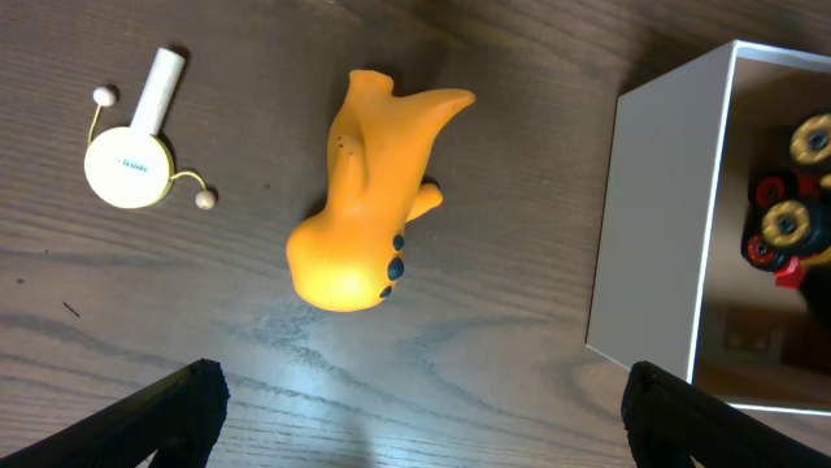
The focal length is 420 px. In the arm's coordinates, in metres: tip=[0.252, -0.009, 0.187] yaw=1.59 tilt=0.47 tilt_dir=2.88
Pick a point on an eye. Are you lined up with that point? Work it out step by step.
Eye: pixel (396, 265)
Spot straight below the gripper: (381, 293)
Gap right in the image ≈ 0.008 m
Gap up in the image ≈ 0.016 m
Image right, in the arm's axes = (cos(yaw), sin(yaw)) = (cos(1.59), sin(1.59)) = (-0.019, 1.000)
Image up, in the arm's axes = (-sin(yaw), cos(yaw)) = (-1.000, -0.019)
Move = gap right * image right + gap up * image up = 0.008 * (-0.019, 1.000) + 0.016 * (-1.000, -0.019) = (-0.016, 0.008) m
Goal = tip + move = (0.252, -0.009) + (-0.016, 0.008) = (0.236, -0.001) m
Distance to move = sqrt((-0.016)^2 + 0.008^2) = 0.018 m
Lined up (within 0.02 m)? 0.018 < 0.02, so yes
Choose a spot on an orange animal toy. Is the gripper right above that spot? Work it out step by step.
Orange animal toy: pixel (344, 248)
Spot straight below the gripper: (381, 293)
Gap right in the image ≈ -0.020 m
Gap up in the image ≈ 0.025 m
Image right, in the arm's axes = (cos(yaw), sin(yaw)) = (cos(1.59), sin(1.59)) = (-0.019, 1.000)
Image up, in the arm's axes = (-sin(yaw), cos(yaw)) = (-1.000, -0.019)
Move = gap right * image right + gap up * image up = -0.020 * (-0.019, 1.000) + 0.025 * (-1.000, -0.019) = (-0.025, -0.020) m
Goal = tip + move = (0.252, -0.009) + (-0.025, -0.020) = (0.227, -0.029) m
Distance to move = sqrt((-0.025)^2 + (-0.020)^2) = 0.032 m
Lined up (within 0.02 m)? 0.032 >= 0.02, so no
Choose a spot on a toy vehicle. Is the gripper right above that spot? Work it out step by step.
Toy vehicle: pixel (786, 235)
Spot straight below the gripper: (381, 293)
Gap right in the image ≈ 0.282 m
Gap up in the image ≈ 0.034 m
Image right, in the arm's axes = (cos(yaw), sin(yaw)) = (cos(1.59), sin(1.59)) = (-0.019, 1.000)
Image up, in the arm's axes = (-sin(yaw), cos(yaw)) = (-1.000, -0.019)
Move = gap right * image right + gap up * image up = 0.282 * (-0.019, 1.000) + 0.034 * (-1.000, -0.019) = (-0.039, 0.281) m
Goal = tip + move = (0.252, -0.009) + (-0.039, 0.281) = (0.213, 0.272) m
Distance to move = sqrt((-0.039)^2 + 0.281^2) = 0.284 m
Lined up (within 0.02 m)? 0.284 >= 0.02, so no
